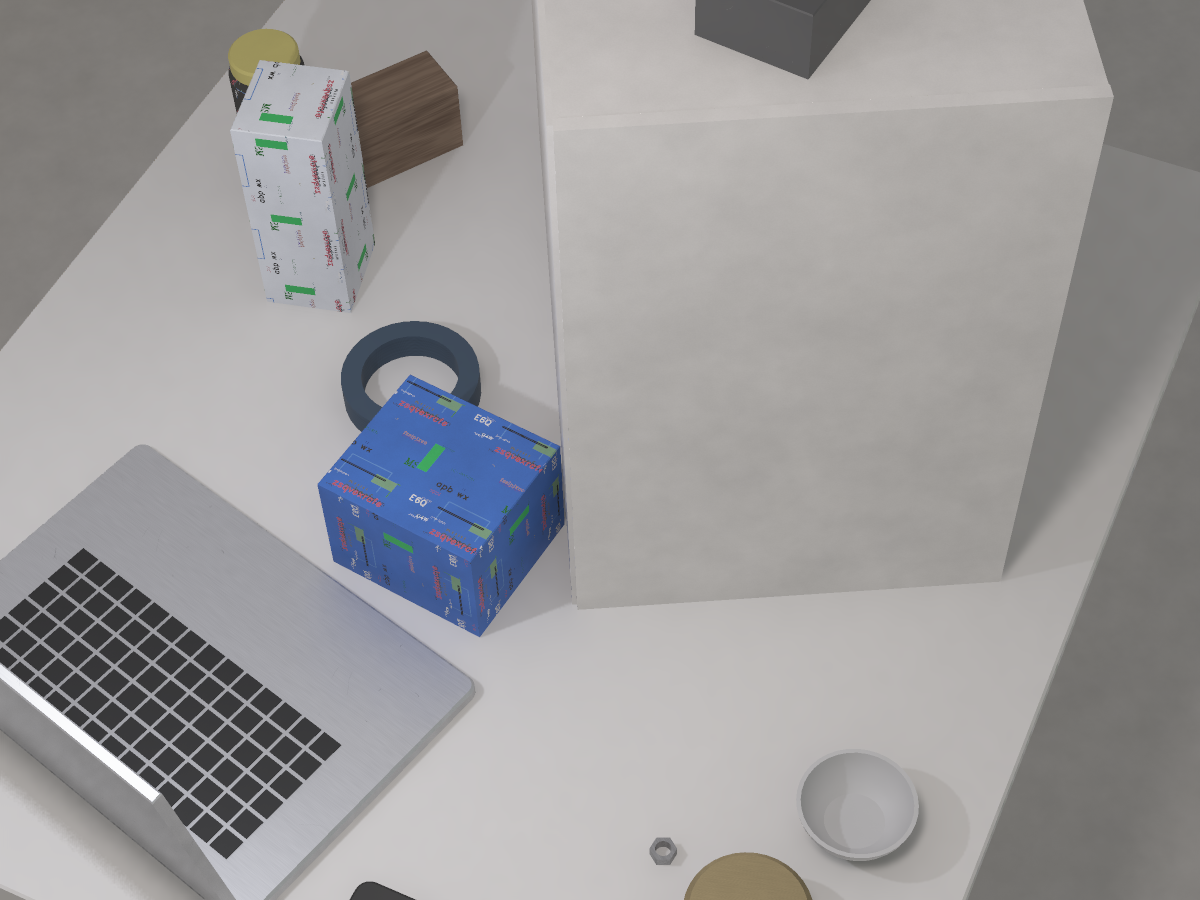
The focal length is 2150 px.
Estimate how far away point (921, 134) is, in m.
1.196
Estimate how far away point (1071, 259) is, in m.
1.288
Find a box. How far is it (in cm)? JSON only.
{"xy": [443, 504], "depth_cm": 149.7}
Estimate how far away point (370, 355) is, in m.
1.679
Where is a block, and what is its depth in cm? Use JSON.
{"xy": [405, 116], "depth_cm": 178.2}
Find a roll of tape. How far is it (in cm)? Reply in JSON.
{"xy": [401, 346], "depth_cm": 169.6}
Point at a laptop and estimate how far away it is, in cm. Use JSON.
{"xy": [207, 680], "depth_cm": 151.4}
